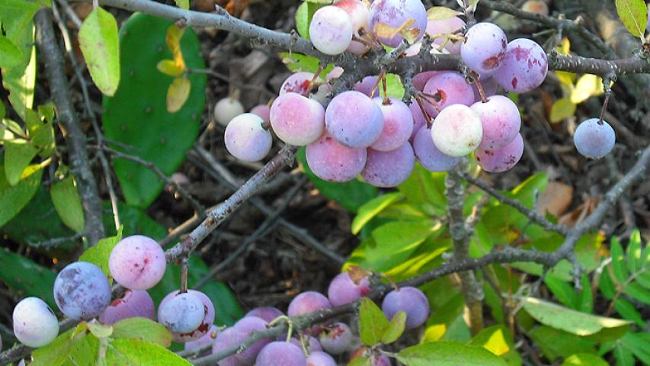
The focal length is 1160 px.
grip width for the pale green unripe plum @ (x=457, y=130) = 0.7 inches
the plum cluster @ (x=97, y=296) distance to camera = 16.9 inches
the blushed plum @ (x=334, y=159) longest dimension = 0.9 inches
